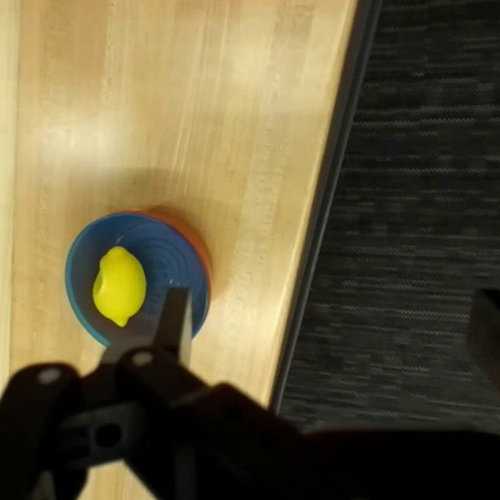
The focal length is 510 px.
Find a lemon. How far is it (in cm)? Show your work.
Location: (120, 286)
Edges: (110, 320), (130, 253)
Size in pixels = √((130 - 110)² + (320 - 253)²) = 70 px
Actual size ≈ 5.6 cm
Depth = focal length × actual size / size in pixels = 510 × 5.6 / 70 = 40.8 cm
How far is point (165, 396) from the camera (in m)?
0.100
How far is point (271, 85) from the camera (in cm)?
37.7
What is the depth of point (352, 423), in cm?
160.3
